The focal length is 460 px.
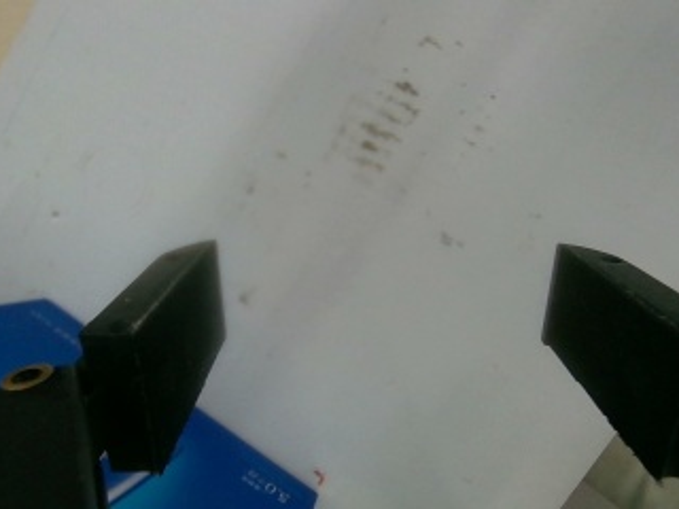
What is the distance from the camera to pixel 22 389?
0.06m

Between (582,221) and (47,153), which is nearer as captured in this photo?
(582,221)

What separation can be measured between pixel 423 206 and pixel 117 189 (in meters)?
0.22

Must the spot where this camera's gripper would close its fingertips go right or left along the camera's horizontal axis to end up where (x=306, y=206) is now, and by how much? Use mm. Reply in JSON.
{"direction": "left", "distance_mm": 32}

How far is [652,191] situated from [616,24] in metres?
0.11

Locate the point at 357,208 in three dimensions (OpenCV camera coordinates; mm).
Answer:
(12, -31, 312)

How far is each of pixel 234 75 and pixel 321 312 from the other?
0.17 m

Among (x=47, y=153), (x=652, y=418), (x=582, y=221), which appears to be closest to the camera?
(x=652, y=418)

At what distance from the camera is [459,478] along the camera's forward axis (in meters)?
0.31

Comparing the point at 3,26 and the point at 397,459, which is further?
the point at 3,26

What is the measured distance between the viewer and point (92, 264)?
33.5cm

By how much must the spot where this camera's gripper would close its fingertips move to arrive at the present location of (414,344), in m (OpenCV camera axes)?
(0.041, 0.054, 0.199)

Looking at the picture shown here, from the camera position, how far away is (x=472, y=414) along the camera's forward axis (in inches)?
12.24

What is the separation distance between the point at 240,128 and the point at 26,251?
18.6 cm

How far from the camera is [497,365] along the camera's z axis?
12.11 inches

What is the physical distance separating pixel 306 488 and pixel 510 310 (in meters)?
0.19

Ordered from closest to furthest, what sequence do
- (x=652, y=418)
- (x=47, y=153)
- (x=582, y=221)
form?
(x=652, y=418) → (x=582, y=221) → (x=47, y=153)

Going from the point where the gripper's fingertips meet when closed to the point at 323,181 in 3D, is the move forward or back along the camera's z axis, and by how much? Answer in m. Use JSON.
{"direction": "forward", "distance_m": 0.201}

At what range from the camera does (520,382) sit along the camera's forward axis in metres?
0.31

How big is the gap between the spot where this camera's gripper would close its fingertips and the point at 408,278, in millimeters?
201

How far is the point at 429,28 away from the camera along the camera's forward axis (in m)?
0.30

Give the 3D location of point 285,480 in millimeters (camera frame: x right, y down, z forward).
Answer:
(-37, 155, 315)

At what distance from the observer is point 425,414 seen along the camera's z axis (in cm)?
31.4

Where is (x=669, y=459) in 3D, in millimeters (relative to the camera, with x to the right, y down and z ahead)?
(51, 32, 70)

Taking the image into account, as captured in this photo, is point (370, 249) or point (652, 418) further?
point (370, 249)

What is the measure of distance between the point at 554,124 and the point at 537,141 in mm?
15

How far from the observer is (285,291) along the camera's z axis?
0.32m
